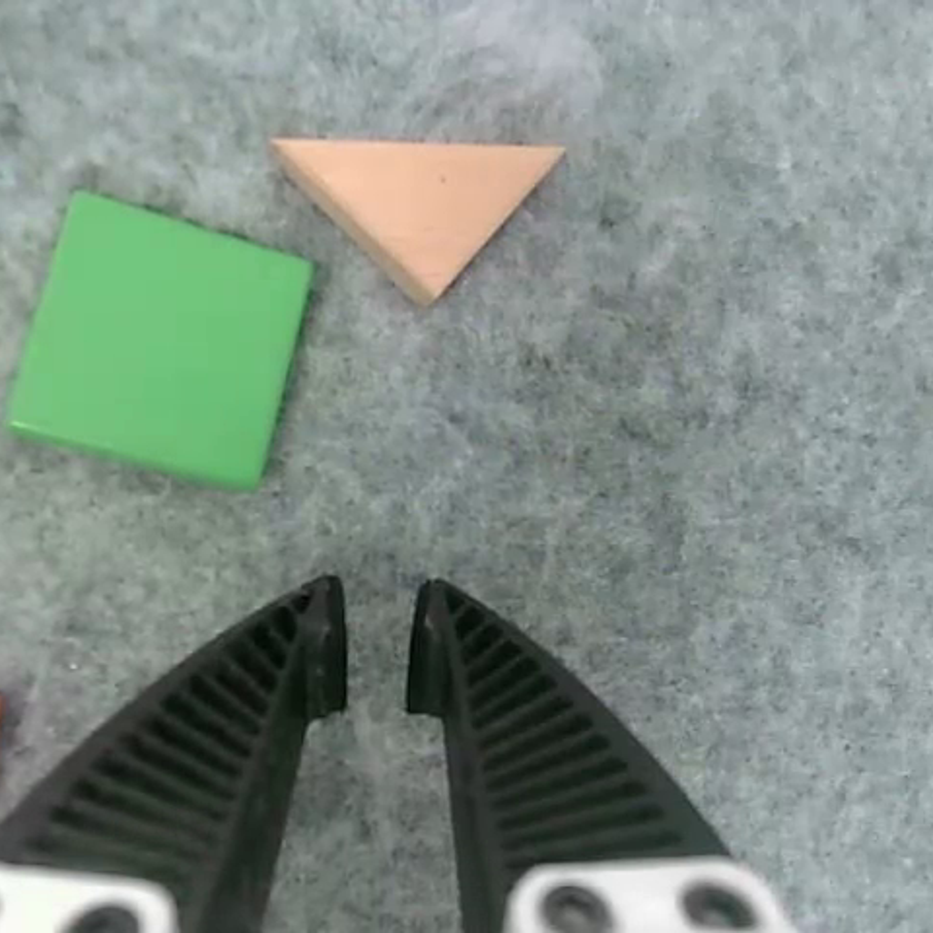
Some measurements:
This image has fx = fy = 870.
### If the arm adds an item to the left end of the row formed by the green square near (158, 350) and the tan triangle near (422, 205), which one does it go next to, the tan triangle near (422, 205) or the green square near (158, 350)? Return JSON.
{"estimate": "the green square"}

### If you stuck a marker halfway between the green square near (158, 350) and the tan triangle near (422, 205), which side of the marker would the tan triangle near (422, 205) be on, left or right? Return JSON.
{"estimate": "right"}

